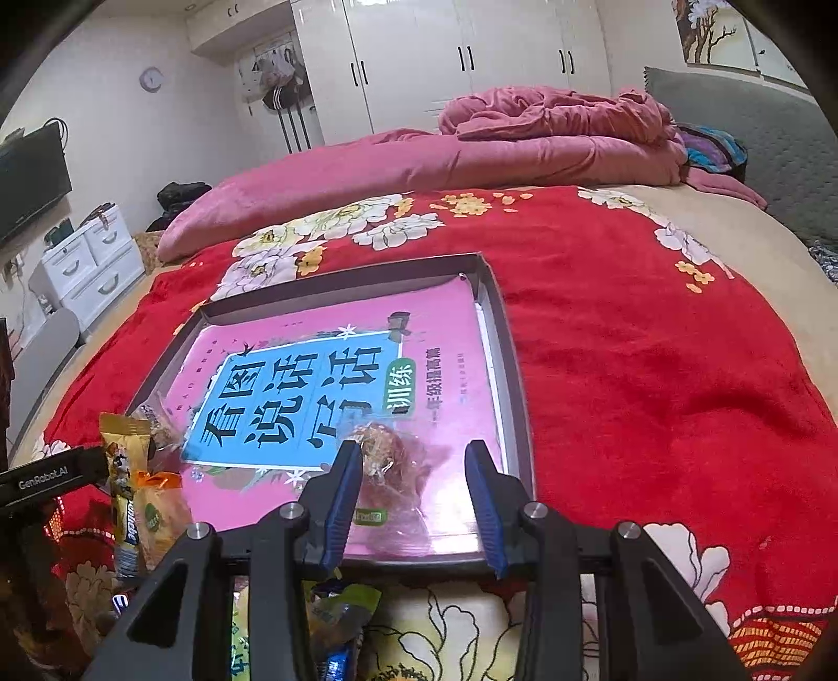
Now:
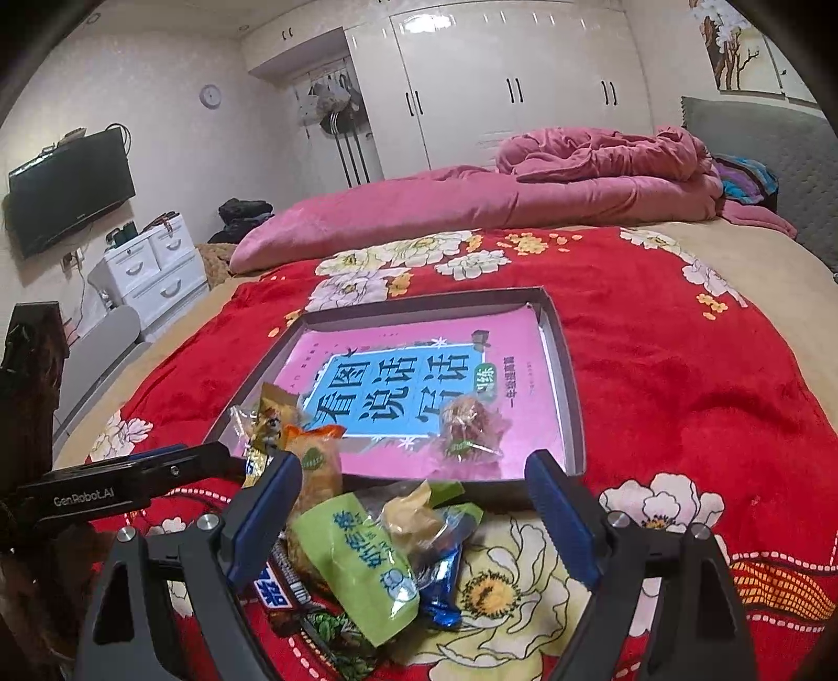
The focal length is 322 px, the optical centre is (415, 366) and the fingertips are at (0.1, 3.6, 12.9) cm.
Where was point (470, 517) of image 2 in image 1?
[359, 608]
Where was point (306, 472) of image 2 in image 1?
[150, 534]
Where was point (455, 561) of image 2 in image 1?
[350, 657]
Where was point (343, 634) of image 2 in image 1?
out of view
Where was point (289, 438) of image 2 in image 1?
[137, 484]
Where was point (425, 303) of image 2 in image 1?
[335, 281]
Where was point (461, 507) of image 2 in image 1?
[347, 592]
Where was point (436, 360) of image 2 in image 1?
[340, 356]
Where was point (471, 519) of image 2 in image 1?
[361, 611]
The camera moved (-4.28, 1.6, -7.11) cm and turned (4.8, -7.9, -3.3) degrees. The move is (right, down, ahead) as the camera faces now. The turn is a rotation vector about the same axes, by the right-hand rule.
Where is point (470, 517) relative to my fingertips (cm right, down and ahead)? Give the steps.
Same point in image 1: (359, 608)
Lens distortion: too large to triangulate
Depth ≈ 15.8 cm
Right of the camera ≈ 3.0 cm
Down from the camera ≈ 8.1 cm
Offset = (right, down, depth) - fingertips = (3.0, 8.1, 15.8) - (0.1, 3.6, 12.9) = (2.9, 4.5, 2.9) cm
Would closing now pinch that exact spot? no
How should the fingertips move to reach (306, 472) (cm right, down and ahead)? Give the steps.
Same point in image 1: (150, 534)
Lens distortion: too large to triangulate
Depth ≈ 16.9 cm
Right of the camera ≈ -6.2 cm
Down from the camera ≈ 6.0 cm
Offset = (right, down, depth) - fingertips = (-6.2, 6.0, 16.9) - (0.1, 3.6, 12.9) = (-6.3, 2.4, 4.0) cm
Would closing now pinch that exact spot? no
